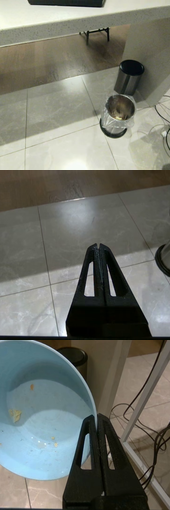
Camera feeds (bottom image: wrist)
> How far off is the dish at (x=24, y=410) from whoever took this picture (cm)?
~18.0 cm.
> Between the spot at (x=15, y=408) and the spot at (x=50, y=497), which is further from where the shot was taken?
The spot at (x=50, y=497).
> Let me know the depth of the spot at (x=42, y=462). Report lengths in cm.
~17.2 cm.
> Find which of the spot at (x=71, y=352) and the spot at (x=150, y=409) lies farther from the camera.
The spot at (x=150, y=409).
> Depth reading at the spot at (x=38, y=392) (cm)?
~17.2 cm.
